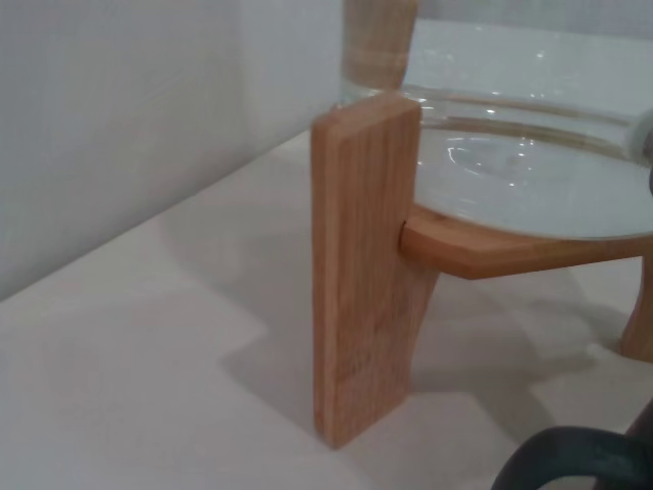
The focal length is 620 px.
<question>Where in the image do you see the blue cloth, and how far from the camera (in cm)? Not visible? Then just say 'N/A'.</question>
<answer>N/A</answer>
<question>Point to the wooden stand, then give the depth in cm. Not visible? Then just say 'N/A'.</question>
<answer>(366, 270), 20.0 cm</answer>
<question>Which is farther out, the point at (279, 39) or the point at (223, 407)?</question>
<answer>the point at (279, 39)</answer>
<question>Is the point at (41, 340) more than 55 cm from where the picture was taken?</question>
<answer>no</answer>
